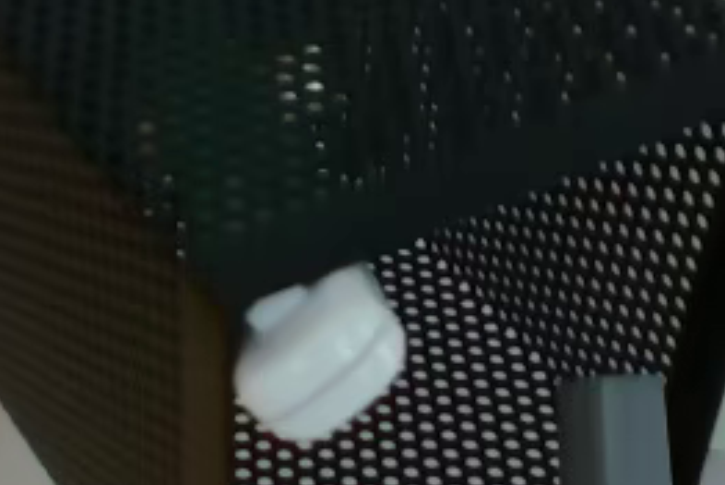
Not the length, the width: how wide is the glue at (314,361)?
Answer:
1.6cm
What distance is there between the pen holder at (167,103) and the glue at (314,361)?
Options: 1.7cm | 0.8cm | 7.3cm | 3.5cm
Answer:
3.5cm
